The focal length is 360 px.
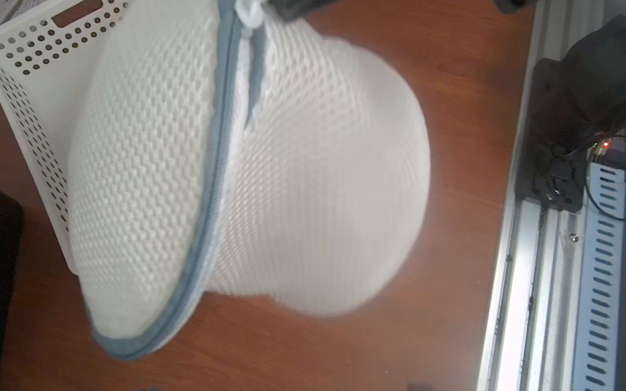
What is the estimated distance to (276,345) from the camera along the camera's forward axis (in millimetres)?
398

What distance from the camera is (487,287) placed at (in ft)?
1.391

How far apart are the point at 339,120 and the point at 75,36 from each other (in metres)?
0.538

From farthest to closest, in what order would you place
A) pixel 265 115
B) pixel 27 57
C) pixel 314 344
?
pixel 27 57
pixel 314 344
pixel 265 115

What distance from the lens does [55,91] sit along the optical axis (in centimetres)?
48.1

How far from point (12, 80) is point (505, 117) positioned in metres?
0.656

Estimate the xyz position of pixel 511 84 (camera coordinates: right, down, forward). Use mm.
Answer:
(266, -140, 512)

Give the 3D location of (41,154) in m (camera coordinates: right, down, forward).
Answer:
(-0.320, -0.045, 0.401)

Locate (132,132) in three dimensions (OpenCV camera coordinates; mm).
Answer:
(-57, -18, 109)

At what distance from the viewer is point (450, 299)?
16.46 inches

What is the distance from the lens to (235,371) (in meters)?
0.389

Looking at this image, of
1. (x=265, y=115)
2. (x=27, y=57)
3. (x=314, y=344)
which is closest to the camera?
(x=265, y=115)

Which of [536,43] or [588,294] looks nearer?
[588,294]

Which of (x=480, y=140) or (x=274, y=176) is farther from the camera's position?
(x=480, y=140)

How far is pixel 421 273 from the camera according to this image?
16.81 inches

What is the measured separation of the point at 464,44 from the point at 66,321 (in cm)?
61.9

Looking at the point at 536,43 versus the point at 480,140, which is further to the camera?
the point at 536,43

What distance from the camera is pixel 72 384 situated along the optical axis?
380mm

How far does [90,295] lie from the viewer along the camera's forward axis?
0.127m

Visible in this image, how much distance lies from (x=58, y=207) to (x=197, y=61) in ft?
1.165

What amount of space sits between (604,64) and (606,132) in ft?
0.251

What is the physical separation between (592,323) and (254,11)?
0.474 m

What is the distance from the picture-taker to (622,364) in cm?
40.1
